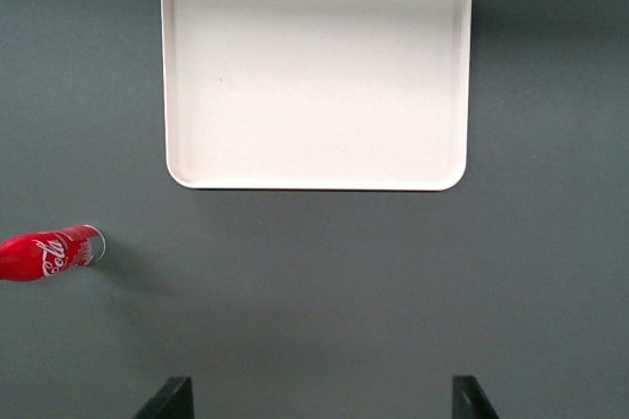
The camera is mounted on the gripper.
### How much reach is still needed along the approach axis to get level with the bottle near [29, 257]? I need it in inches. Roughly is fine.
10 inches.

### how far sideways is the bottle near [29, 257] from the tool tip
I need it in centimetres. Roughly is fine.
29 centimetres left.

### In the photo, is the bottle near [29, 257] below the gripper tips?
No.

